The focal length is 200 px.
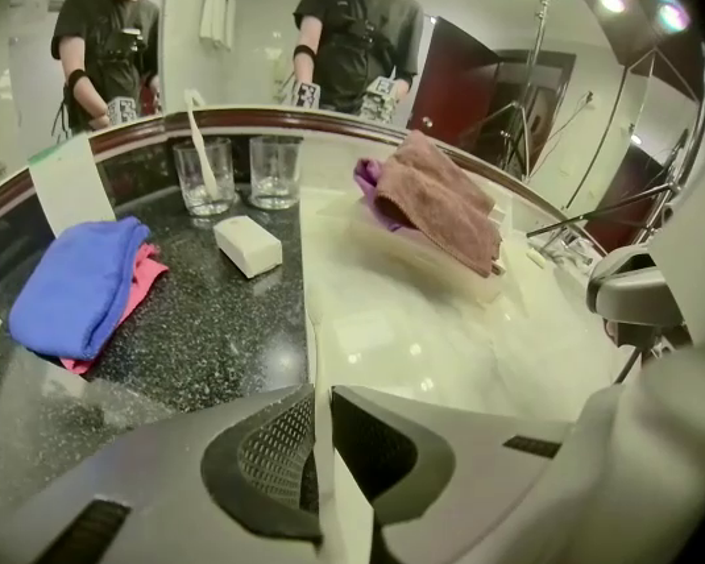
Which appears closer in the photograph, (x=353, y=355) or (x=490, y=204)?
(x=353, y=355)

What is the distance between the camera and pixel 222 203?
0.234 meters

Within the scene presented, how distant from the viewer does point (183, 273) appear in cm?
15.4

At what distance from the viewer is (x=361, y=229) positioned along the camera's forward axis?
28.3cm

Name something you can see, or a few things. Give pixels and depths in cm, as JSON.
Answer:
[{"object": "white toothbrush", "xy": [202, 156], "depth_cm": 17.3}]

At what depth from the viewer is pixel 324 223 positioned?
273mm

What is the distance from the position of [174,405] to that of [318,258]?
186 millimetres

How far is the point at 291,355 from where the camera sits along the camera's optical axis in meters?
0.136

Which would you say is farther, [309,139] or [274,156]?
[309,139]

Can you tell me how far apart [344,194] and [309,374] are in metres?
0.326

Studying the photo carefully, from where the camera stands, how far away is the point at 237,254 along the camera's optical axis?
0.160m

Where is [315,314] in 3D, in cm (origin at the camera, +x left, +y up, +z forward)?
(3.1, -2.8, 16.7)

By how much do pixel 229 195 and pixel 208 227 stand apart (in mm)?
66

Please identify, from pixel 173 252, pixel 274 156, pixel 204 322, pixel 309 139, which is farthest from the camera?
pixel 309 139

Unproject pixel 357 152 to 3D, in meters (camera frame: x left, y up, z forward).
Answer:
(-0.015, 0.226, 0.314)

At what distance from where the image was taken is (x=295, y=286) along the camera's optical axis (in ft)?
0.596

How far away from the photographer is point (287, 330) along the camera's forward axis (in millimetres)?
149

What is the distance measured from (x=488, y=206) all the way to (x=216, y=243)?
0.355 m
